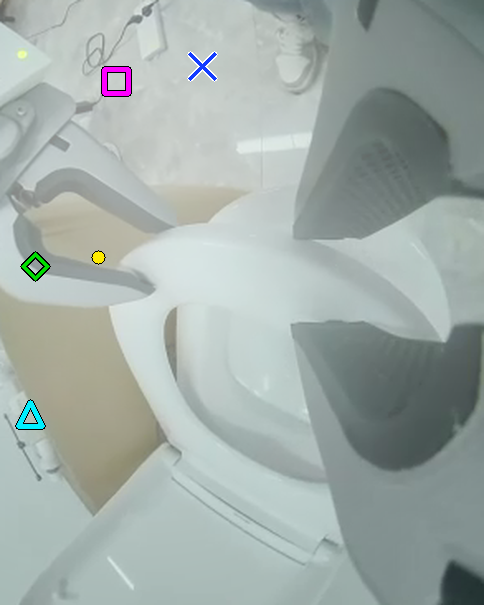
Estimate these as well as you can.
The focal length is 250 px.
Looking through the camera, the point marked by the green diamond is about 9.9 centimeters away.
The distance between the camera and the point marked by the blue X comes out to 59.2 centimeters.
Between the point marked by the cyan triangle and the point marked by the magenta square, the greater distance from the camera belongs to the point marked by the magenta square.
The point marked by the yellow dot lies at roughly 27.6 centimeters from the camera.
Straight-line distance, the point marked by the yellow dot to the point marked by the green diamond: 19.6 centimeters.
